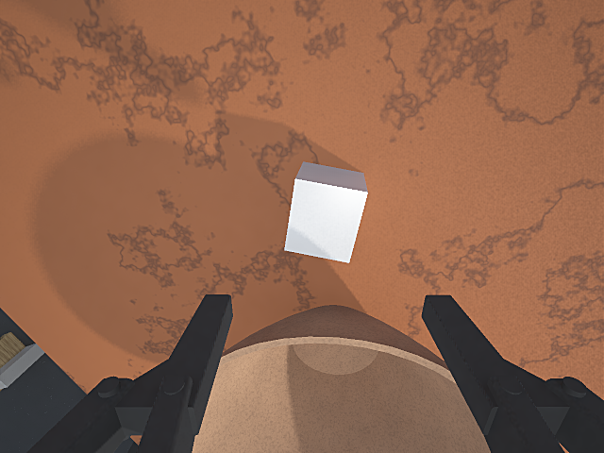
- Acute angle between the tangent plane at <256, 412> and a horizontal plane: 57 degrees
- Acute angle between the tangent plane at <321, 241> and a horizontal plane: 0 degrees
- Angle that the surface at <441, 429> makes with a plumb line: 31 degrees
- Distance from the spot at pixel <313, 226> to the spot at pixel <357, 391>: 14.7 cm
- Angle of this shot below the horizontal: 64 degrees
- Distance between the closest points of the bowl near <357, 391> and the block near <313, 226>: 2.7 cm
